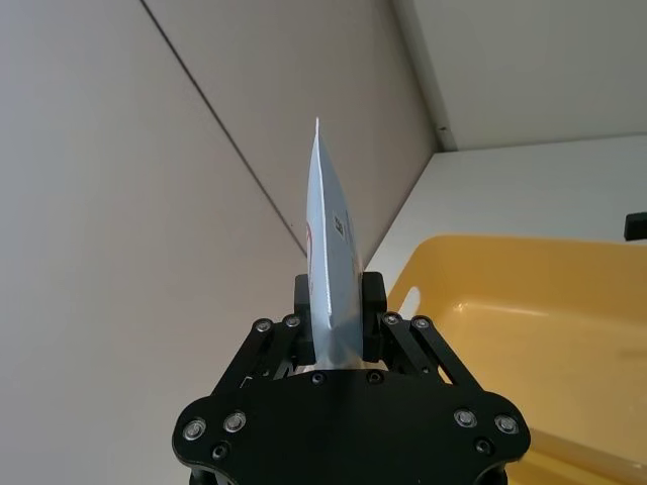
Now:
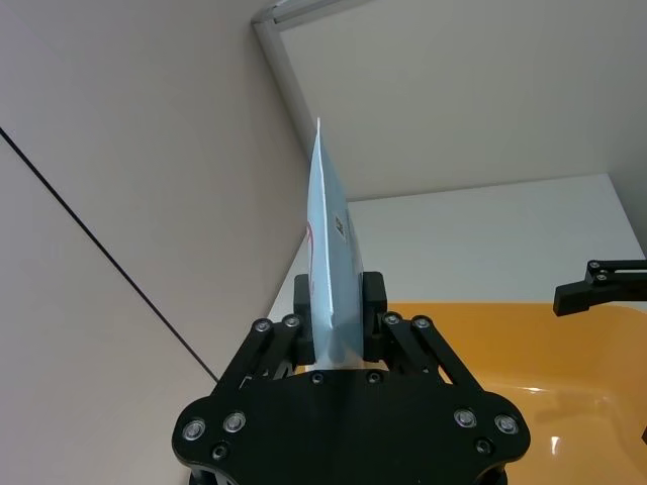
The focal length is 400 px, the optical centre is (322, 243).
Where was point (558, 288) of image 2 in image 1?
[628, 216]
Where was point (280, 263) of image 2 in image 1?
[393, 203]
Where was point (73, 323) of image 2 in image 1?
[237, 232]
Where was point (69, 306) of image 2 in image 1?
[235, 219]
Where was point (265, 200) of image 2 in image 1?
[382, 146]
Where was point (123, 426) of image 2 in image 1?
[267, 313]
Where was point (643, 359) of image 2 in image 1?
out of view
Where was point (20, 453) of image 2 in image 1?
[208, 312]
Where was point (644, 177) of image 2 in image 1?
out of view
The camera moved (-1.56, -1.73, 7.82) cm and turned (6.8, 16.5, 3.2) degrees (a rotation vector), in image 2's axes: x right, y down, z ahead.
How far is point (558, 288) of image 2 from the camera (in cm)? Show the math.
In image 1: (628, 216)
Lens distortion: small
With the camera's turn undone = (628, 216) rotated by (-6.8, -16.5, -3.2) degrees = (474, 253)
Parallax in x = 474 - 558 = -84 px
Pixels from centre = 474 - 322 = 152 px
Depth = (focal length * move right - pixels from centre * move ahead) / parallax = (400 * (-1.56) - 152 * 7.82) / (-84) = (-624 - 1188.64) / (-84) = -1812.64 / (-84) = 21.6 cm
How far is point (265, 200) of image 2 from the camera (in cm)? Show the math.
In image 1: (382, 146)
Lens distortion: small
With the camera's turn undone = (382, 146) rotated by (-6.8, -16.5, -3.2) degrees = (262, 195)
Parallax in y = 195 - 200 = -5 px, too small to triangulate
Estimated depth ~ 59.8 cm
